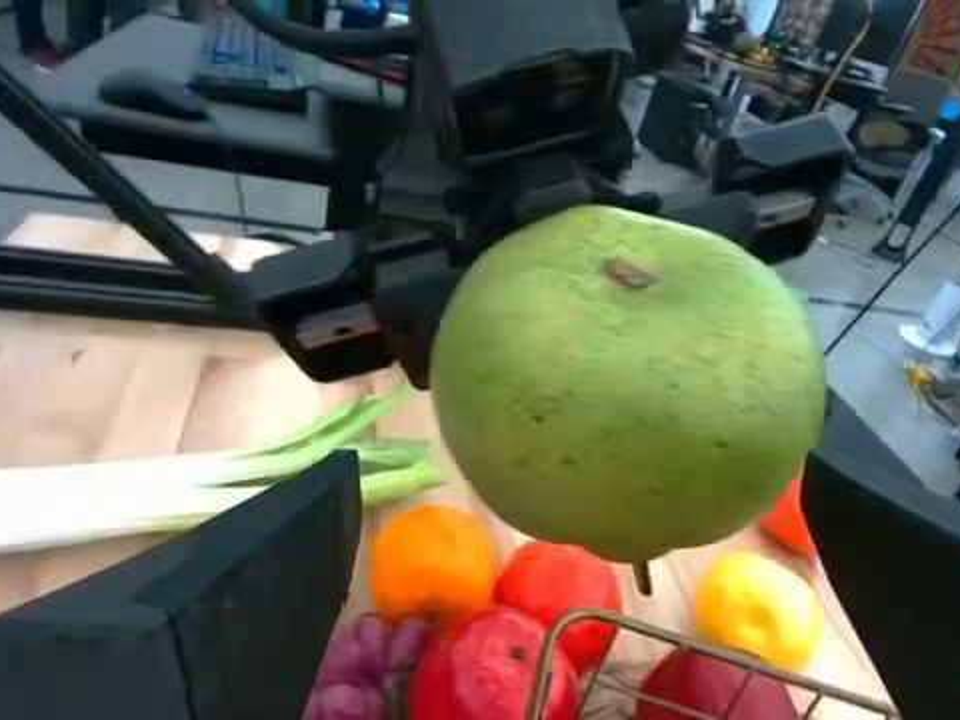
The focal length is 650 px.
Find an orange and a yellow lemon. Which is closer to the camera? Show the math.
Orange: pixel (431, 561), depth: about 34.8 cm
Yellow lemon: pixel (761, 617), depth: about 38.6 cm
Depths: 34.8 < 38.6
Closer to the camera: orange
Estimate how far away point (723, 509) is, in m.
0.115
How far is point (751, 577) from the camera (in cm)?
40.0
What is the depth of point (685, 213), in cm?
19.0
